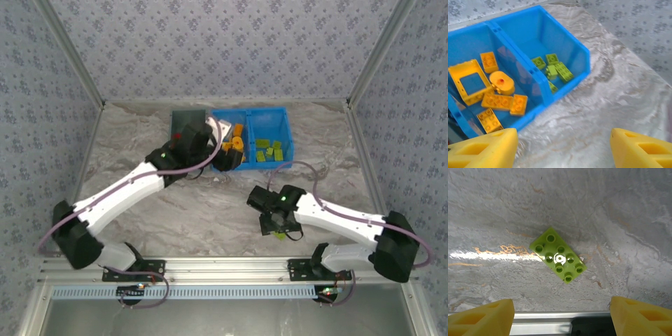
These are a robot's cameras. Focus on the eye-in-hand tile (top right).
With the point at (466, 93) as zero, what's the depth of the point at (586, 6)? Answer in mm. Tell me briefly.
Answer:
382 millimetres more distance.
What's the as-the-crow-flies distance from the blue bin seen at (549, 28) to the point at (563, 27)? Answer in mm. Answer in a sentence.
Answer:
The distance is about 56 millimetres.
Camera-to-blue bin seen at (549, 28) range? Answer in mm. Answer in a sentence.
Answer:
It's about 405 millimetres away.
